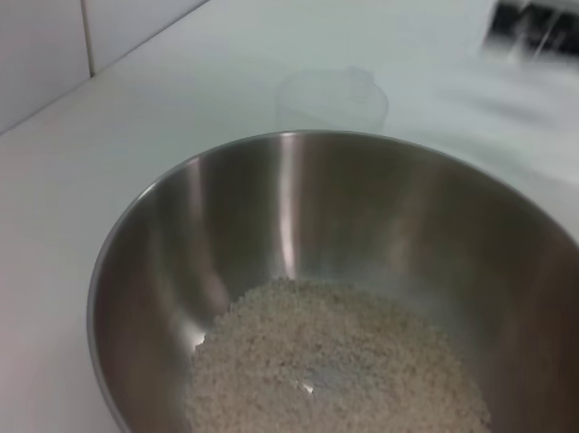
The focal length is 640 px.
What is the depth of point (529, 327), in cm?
31.4
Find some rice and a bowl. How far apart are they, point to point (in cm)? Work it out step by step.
Rice: at (336, 371), depth ≈ 33.4 cm
Bowl: at (284, 202), depth ≈ 36.8 cm
Gap across the image ≈ 9.0 cm
Depth gap = 36.8 − 33.4 = 3.4 cm
Distance = √(gap across the image² + depth gap²) = √(9.0² + 3.4²) = 9.6 cm
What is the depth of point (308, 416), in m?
0.315
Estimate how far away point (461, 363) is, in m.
0.335
